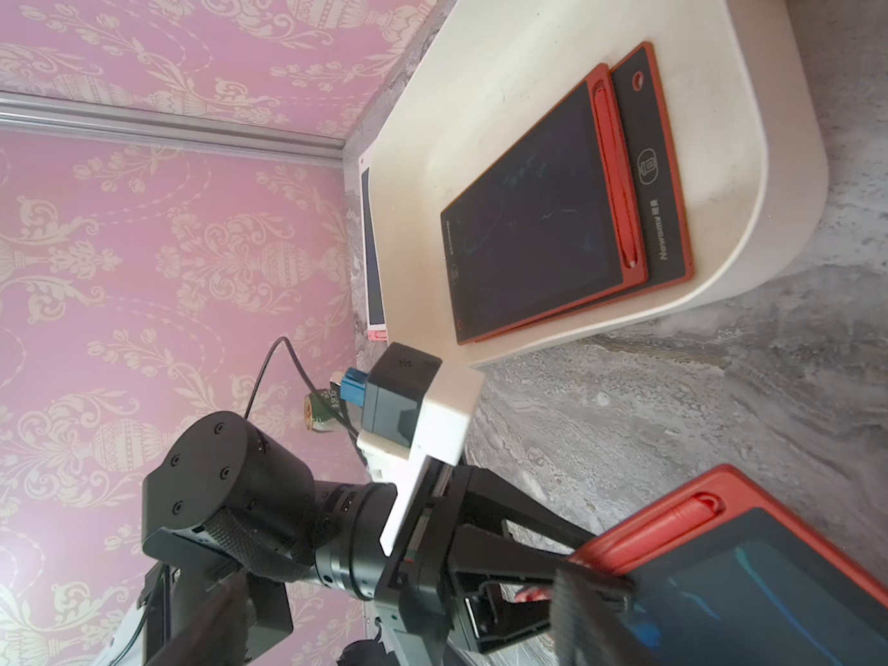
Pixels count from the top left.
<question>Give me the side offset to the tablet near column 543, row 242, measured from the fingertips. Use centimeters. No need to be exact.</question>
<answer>Should be 12 cm to the right.</answer>
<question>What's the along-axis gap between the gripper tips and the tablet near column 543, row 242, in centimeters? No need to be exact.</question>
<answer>Around 29 cm to go.</answer>
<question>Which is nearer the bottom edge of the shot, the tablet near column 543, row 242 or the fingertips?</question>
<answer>The fingertips are nearer the bottom of the shot than the tablet near column 543, row 242.</answer>
